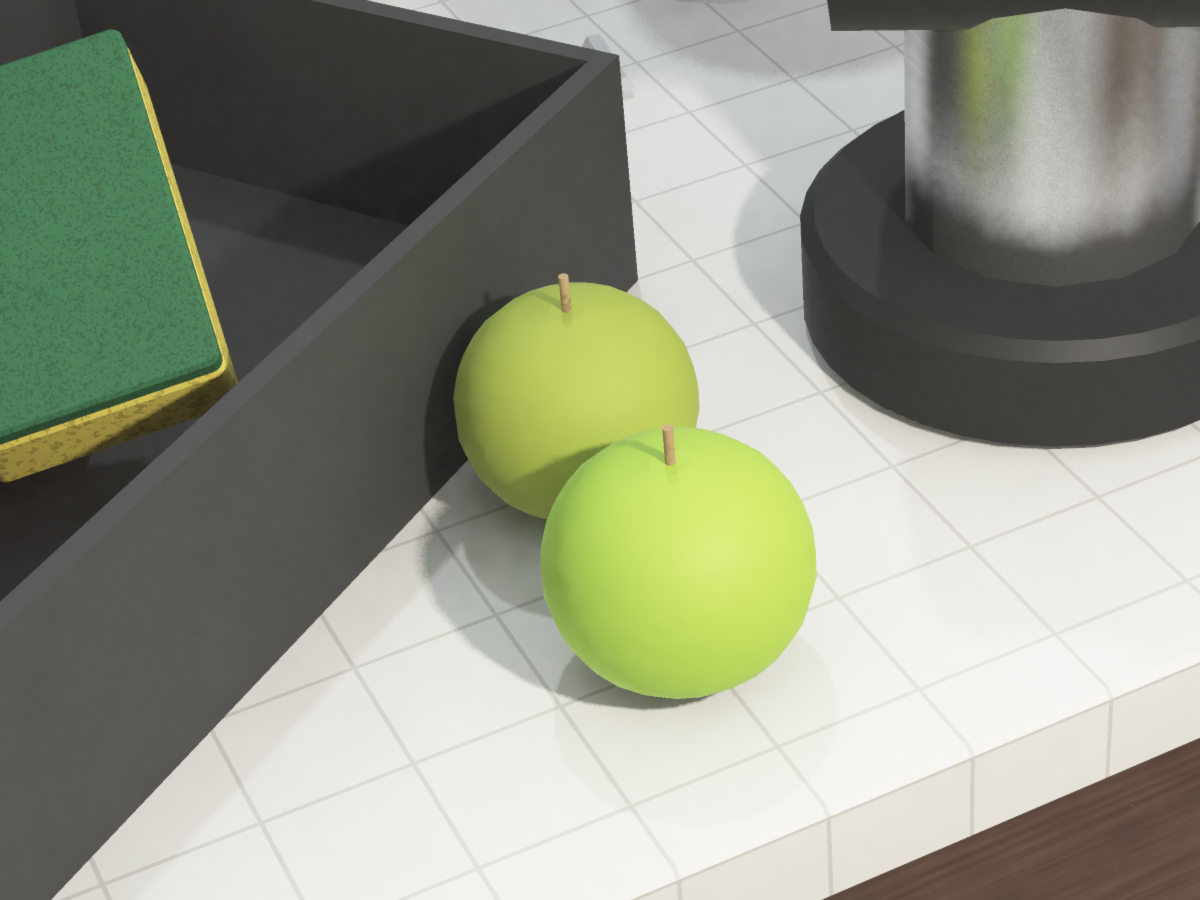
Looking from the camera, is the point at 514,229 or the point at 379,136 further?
the point at 379,136

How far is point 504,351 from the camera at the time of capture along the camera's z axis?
0.65m

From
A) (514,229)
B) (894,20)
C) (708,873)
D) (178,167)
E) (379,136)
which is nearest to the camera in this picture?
(708,873)

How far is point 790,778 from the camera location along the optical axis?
23.61 inches

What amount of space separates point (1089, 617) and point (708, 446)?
10.7 cm

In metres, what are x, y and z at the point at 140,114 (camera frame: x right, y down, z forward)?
(-0.115, -0.084, 0.652)

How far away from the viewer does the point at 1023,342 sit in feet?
2.19

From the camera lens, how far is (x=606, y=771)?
60.6 centimetres

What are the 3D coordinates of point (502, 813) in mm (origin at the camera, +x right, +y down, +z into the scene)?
(-22, 83, 598)

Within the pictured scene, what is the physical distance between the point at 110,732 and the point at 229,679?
1.74 inches

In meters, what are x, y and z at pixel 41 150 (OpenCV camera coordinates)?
(-0.139, -0.075, 0.650)

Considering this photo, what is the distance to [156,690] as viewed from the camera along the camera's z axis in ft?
1.98

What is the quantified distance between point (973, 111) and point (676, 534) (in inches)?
5.98

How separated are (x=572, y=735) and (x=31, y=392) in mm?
153

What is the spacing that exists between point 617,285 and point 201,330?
0.532 ft

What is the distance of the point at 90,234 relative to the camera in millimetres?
641

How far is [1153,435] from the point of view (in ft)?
2.24

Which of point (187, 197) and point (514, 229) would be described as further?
point (187, 197)

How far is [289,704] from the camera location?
0.63 m

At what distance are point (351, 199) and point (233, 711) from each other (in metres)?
0.22

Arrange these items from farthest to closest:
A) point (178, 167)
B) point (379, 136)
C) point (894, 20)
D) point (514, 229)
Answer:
1. point (178, 167)
2. point (379, 136)
3. point (514, 229)
4. point (894, 20)

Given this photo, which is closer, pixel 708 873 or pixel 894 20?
pixel 708 873

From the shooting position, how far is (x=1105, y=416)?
0.68 m
